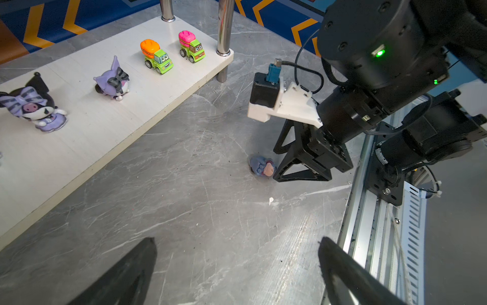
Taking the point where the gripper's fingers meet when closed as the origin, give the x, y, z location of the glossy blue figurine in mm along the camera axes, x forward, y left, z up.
(202, -42, 24)

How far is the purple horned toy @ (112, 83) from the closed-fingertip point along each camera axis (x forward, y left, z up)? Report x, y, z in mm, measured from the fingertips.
(139, 173, 136)

